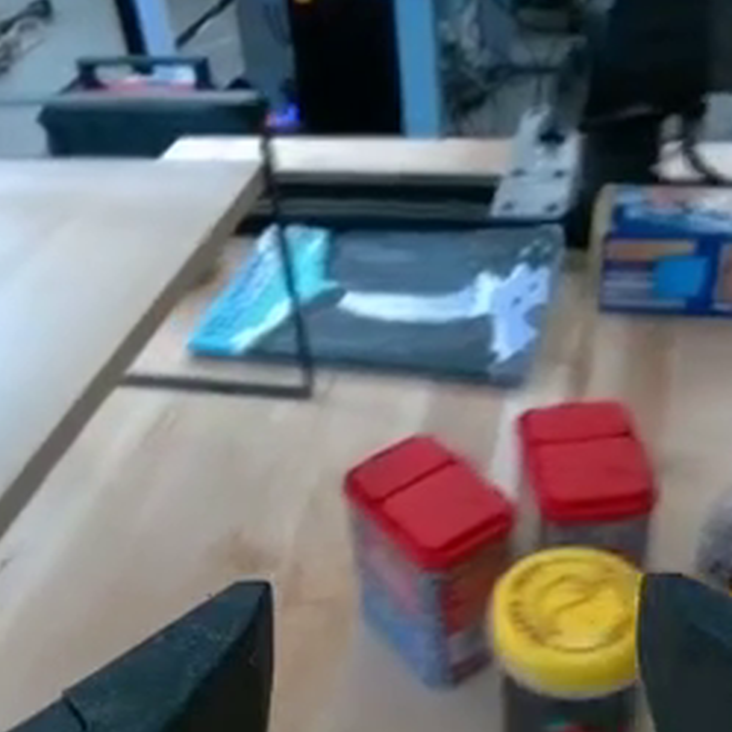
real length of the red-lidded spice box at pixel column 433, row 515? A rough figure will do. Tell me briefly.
It's 10 cm long.
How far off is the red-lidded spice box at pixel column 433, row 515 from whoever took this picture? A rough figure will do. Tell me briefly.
That's 36 cm.
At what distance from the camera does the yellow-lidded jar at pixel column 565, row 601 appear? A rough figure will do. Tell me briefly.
Approximately 29 cm.
